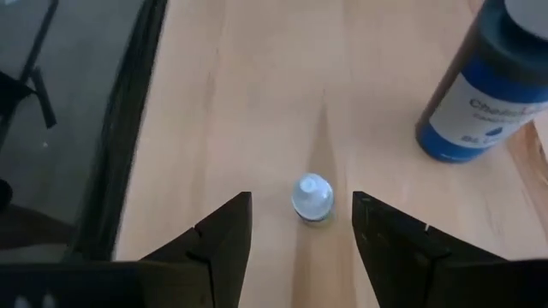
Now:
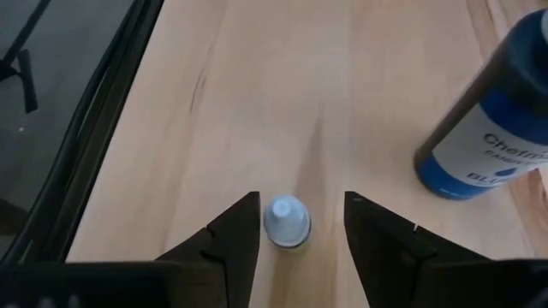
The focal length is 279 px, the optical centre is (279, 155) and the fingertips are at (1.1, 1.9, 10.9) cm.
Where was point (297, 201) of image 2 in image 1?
[320, 178]
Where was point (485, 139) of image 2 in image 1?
[471, 104]
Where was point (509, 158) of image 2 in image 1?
[493, 119]
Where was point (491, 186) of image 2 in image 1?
[486, 146]
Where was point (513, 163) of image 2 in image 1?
[498, 123]
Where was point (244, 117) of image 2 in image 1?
[253, 111]
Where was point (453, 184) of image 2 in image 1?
[452, 149]
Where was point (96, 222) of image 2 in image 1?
[134, 222]
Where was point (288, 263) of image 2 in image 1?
[313, 237]
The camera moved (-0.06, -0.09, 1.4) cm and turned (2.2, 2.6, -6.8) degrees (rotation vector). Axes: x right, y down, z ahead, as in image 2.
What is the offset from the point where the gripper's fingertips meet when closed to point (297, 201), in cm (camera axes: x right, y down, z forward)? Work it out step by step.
Match in image 1: (320, 178)
Lens distortion: small
Corrected for the turn = (320, 178) rotated by (-2.2, -2.6, 6.8) degrees = (304, 193)
Parallax in y = 193 - 201 = -8 px, too small to triangulate
Estimated depth ≈ 10.0 cm
Right of the camera = (x - centre x) · depth / focal length = (297 - 279) · 10.0 / 279 = 0.6 cm
Down from the camera = (y - centre y) · depth / focal length = (201 - 155) · 10.0 / 279 = 1.6 cm
From the fingertips = (right, down, depth) - fingertips = (0.6, 1.6, 10.0) - (1.1, 1.9, 10.9) = (-0.5, -0.3, -0.9) cm
If I closed now, would that point be between the fingertips? yes
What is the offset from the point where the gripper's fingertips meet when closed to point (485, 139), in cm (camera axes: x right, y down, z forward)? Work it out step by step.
Match in image 1: (471, 104)
Lens distortion: small
Corrected for the turn = (471, 104) rotated by (-2.2, -2.6, 6.8) degrees = (456, 138)
Parallax in x = 456 - 485 = -29 px
Pixels from centre = 456 - 279 = 177 px
Depth = (focal length · move right - pixels from centre · move ahead) / parallax = (279 · (-0.06) - 177 · 1.4) / (-29) = (-16.74 - 247.8) / (-29) = -264.54 / (-29) = 9.1 cm
Right of the camera = (x - centre x) · depth / focal length = (485 - 279) · 9.1 / 279 = 6.7 cm
Down from the camera = (y - centre y) · depth / focal length = (139 - 155) · 9.1 / 279 = -0.5 cm
From the fingertips = (right, down, depth) - fingertips = (6.7, -0.5, 9.1) - (1.1, 1.9, 10.9) = (5.6, -2.4, -1.8) cm
If I closed now, would that point be between the fingertips? no
